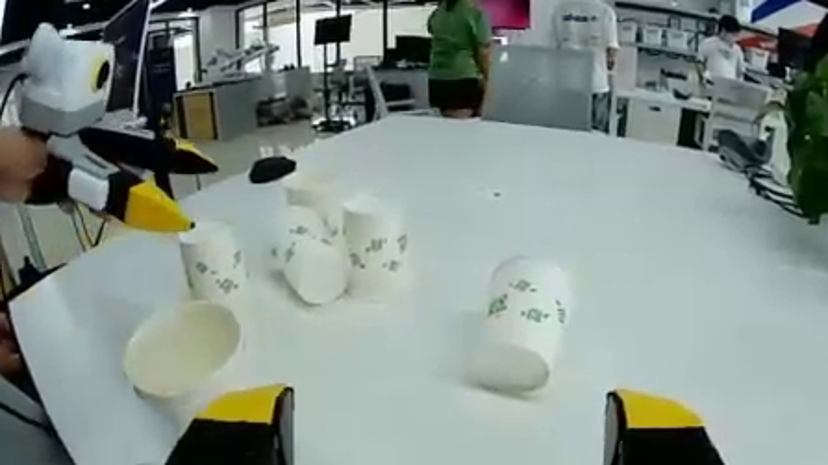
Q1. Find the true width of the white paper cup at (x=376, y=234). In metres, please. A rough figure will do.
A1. Around 0.05 m, I'd say.

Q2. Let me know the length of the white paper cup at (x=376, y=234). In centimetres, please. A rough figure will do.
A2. 10 cm or so.

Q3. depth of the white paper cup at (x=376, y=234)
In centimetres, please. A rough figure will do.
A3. About 34 cm from the camera.

